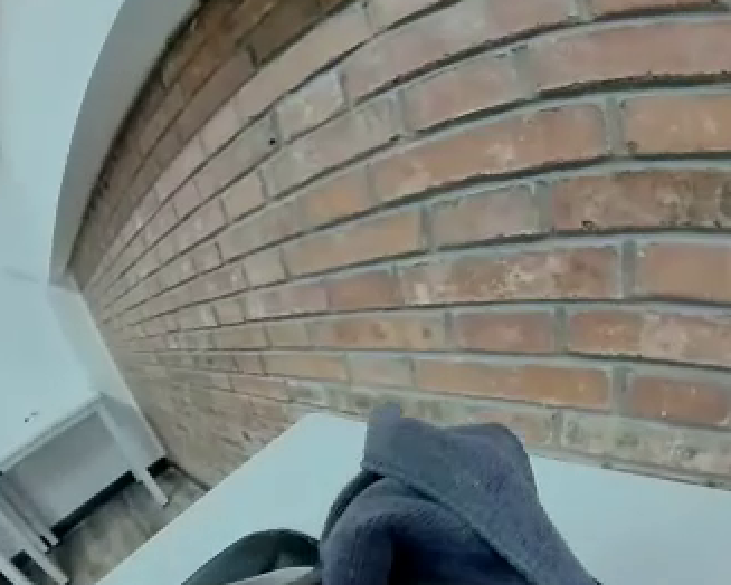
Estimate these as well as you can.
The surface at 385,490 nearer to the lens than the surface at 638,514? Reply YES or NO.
YES
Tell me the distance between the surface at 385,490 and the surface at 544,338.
0.292 m
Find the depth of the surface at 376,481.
0.097 m
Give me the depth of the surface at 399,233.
0.399 m
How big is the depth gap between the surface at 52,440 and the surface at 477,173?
1.164 m
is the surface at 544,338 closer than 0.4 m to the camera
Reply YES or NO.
YES
